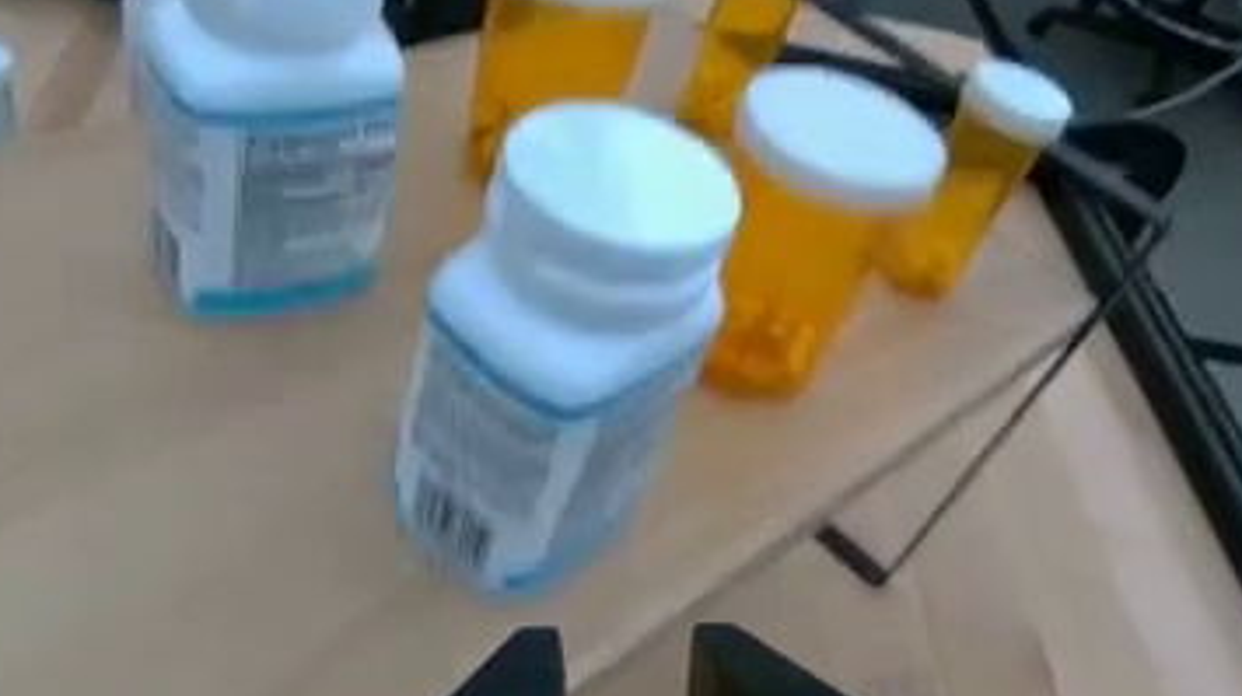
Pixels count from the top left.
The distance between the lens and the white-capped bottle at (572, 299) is 17.4 centimeters.
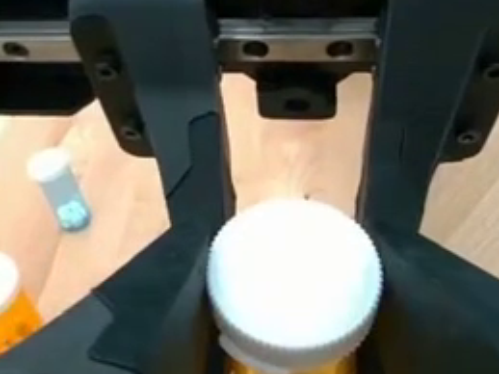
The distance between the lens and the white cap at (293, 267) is 9.2 centimeters.
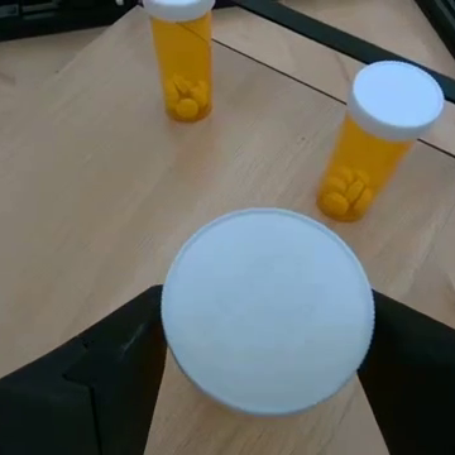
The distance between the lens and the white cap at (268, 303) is 8.2 centimeters.
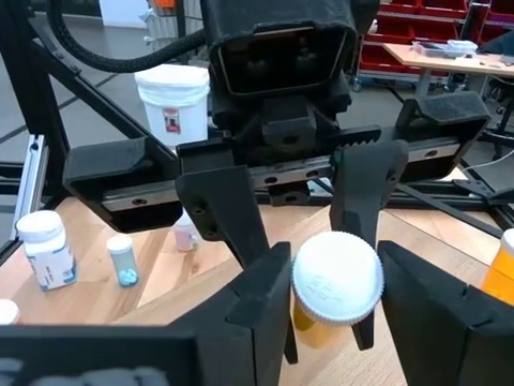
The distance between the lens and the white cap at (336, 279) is 9.7 centimeters.
